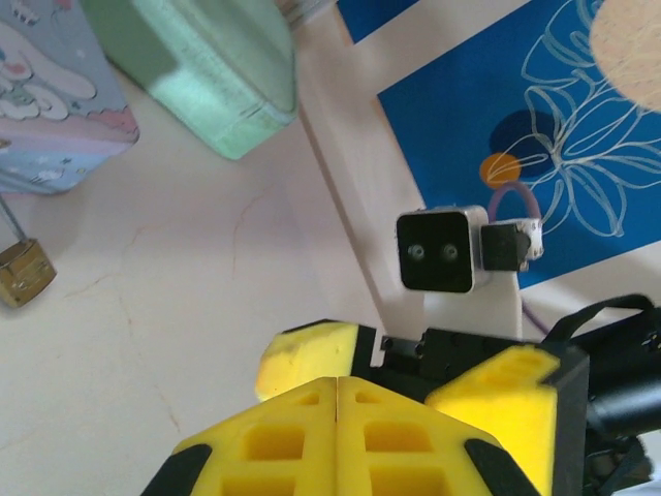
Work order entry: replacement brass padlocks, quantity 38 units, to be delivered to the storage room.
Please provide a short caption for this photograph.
Yellow gripper fingers extend over a pale surface holding a green case and a brass padlock.
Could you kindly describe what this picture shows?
The picture shows a pale, faintly marked surface seen from above, with yellow gripper fingers in the foreground, a green case, a pastel box with a cartoon rabbit-like character and a padlock on the left, and black robotic equipment beside a blue floral print on the right.
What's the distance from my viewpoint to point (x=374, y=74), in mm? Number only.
749
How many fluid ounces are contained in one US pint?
16 US fluid ounces
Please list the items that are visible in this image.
Visible are yellow gripper fingers, a padlock, a green case, a pastel illustrated box, a small camera-like device, black robotic equipment and a blue sheet with a floral design.
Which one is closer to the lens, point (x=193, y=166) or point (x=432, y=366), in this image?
point (x=432, y=366)
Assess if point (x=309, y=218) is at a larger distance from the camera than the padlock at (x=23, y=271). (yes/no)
Yes.
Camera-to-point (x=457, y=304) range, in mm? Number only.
205
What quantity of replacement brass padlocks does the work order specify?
The work order specifies 38 units.
